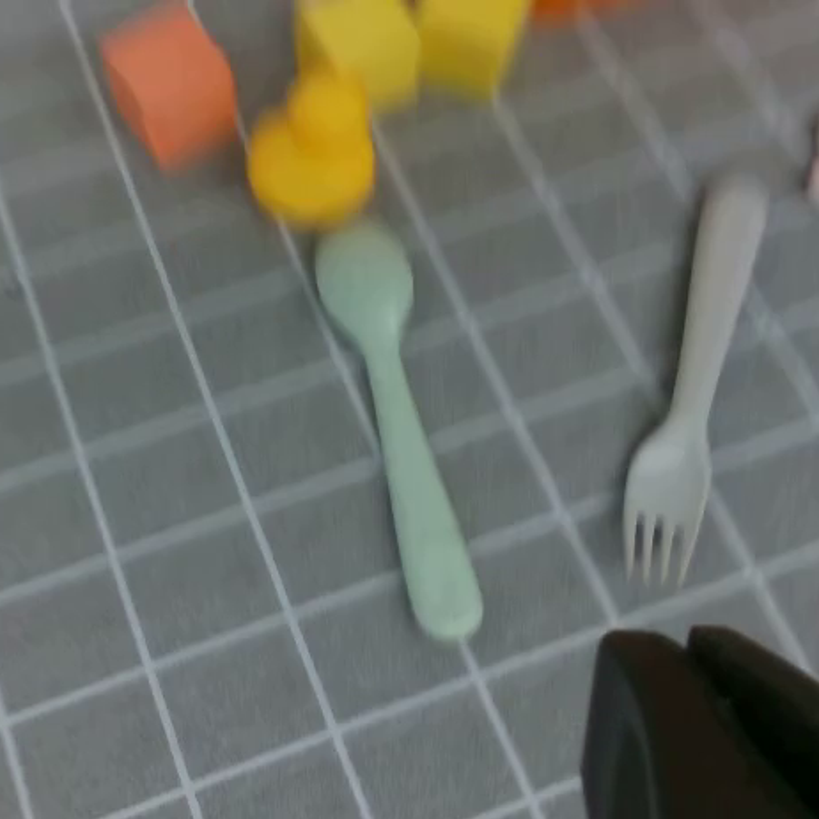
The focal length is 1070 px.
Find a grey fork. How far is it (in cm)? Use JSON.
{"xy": [688, 401], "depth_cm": 38.4}
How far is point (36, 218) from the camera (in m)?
0.428
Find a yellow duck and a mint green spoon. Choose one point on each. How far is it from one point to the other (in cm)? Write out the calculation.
Yellow duck: at (311, 153), depth: about 40.4 cm
Mint green spoon: at (397, 435), depth: about 38.4 cm
Offset across the image: about 11.1 cm
Depth offset = 40.4 - 38.4 = 2.0 cm
Distance = sqrt(offset across the image^2 + depth offset^2) = sqrt(11.1^2 + 2.0^2) = 11.3 cm
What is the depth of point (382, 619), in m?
0.365
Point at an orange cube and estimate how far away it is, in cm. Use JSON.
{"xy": [167, 80], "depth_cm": 40.5}
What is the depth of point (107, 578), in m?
0.374
